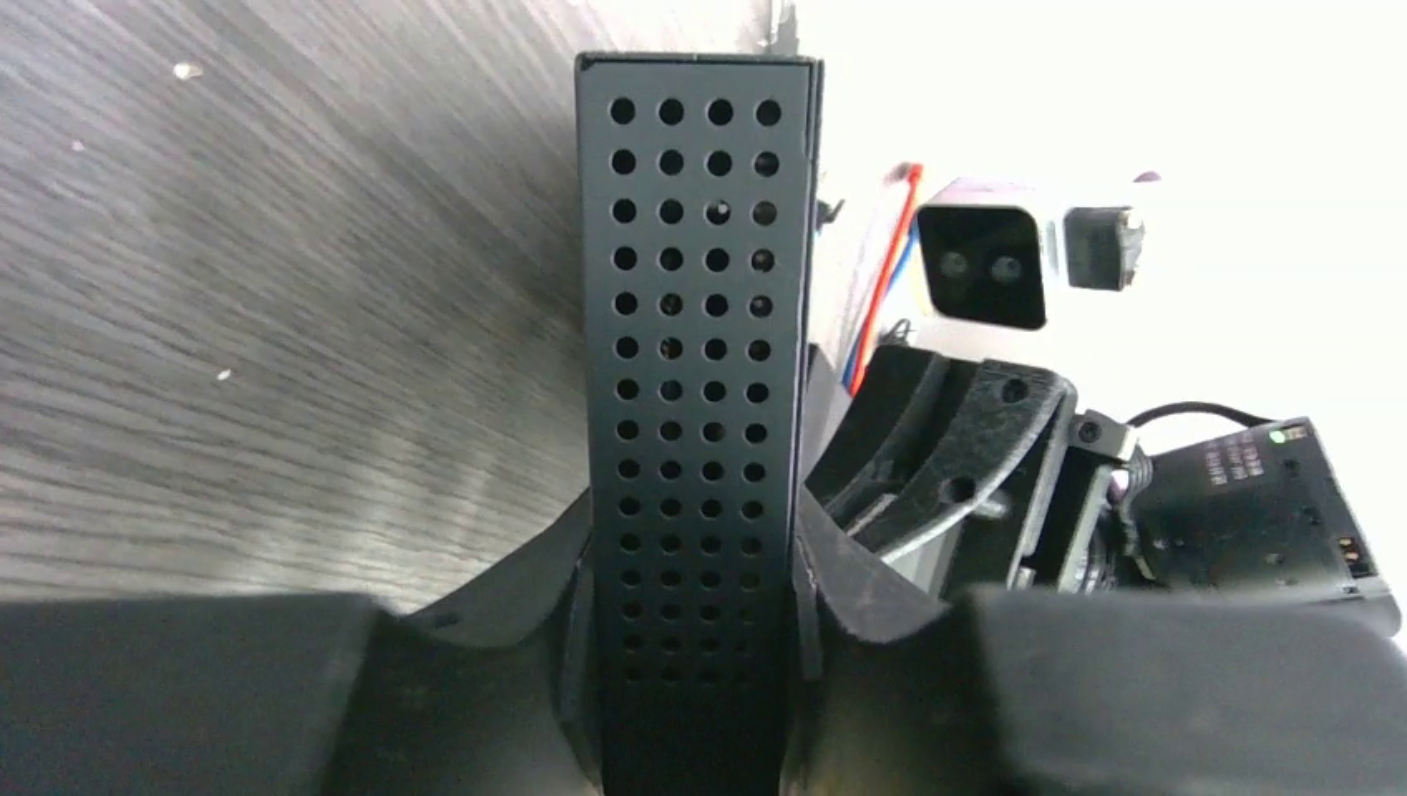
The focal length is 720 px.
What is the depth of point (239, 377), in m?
0.119
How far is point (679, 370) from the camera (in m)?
0.086
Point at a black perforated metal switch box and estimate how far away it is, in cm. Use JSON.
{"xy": [696, 123], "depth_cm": 7.7}
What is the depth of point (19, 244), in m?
0.091
